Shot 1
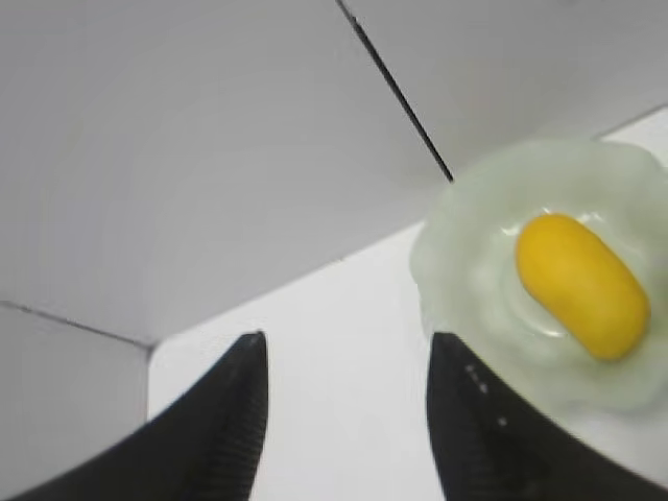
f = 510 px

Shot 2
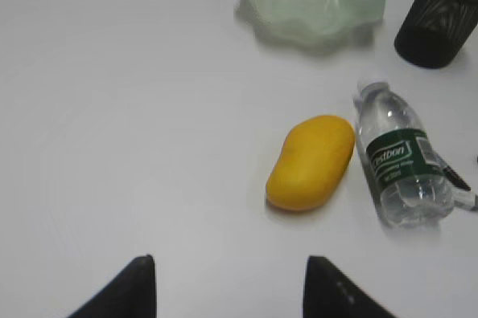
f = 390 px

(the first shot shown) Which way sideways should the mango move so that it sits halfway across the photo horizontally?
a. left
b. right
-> a. left
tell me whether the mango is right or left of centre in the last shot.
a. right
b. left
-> a. right
